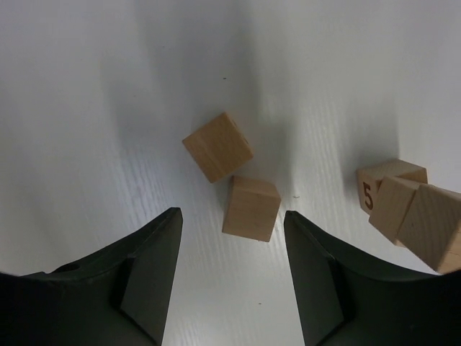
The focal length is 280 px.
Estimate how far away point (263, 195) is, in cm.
16.4
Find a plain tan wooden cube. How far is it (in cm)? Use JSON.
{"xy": [255, 200], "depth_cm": 16.4}
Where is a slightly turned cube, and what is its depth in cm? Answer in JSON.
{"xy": [397, 191], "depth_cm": 14.3}
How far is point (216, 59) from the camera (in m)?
0.173
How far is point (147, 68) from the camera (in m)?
0.174
